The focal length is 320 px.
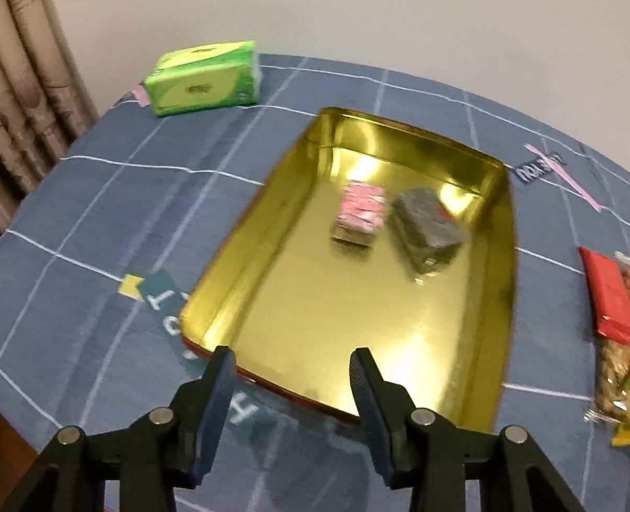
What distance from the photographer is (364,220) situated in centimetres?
23.0

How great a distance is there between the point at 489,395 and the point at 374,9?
1.579 ft

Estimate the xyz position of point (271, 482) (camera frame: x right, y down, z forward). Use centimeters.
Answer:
(-2.3, 13.0, 15.1)

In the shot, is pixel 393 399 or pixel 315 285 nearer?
pixel 393 399

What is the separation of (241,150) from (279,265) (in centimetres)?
14.0

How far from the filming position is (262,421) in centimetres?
17.3

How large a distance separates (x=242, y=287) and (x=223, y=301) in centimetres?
1.9

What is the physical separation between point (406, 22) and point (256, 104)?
0.257 metres

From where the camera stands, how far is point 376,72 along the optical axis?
0.424m

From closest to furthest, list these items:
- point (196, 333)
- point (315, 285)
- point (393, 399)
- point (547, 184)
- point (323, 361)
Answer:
point (393, 399) → point (196, 333) → point (323, 361) → point (315, 285) → point (547, 184)

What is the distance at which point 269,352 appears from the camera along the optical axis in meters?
0.197

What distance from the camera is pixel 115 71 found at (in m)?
0.544

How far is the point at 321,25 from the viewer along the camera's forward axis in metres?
0.403

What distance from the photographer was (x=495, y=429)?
0.554ft

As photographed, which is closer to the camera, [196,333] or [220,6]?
[196,333]

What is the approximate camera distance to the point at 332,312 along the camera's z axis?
21.6cm

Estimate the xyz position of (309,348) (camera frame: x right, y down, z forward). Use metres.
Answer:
(-0.003, 0.059, 0.201)
